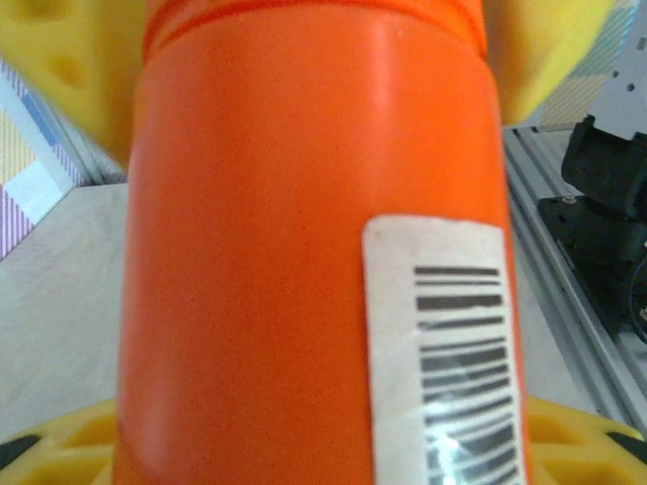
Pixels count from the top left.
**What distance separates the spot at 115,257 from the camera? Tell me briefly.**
The spot at 115,257 has a depth from the camera of 549mm.

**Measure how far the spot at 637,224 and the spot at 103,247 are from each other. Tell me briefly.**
The Euclidean distance from the spot at 637,224 to the spot at 103,247 measures 640mm.

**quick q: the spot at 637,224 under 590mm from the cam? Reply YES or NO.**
YES

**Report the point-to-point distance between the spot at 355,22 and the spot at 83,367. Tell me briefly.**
The actual distance between the spot at 355,22 and the spot at 83,367 is close to 463mm.

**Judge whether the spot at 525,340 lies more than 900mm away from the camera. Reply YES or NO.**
NO

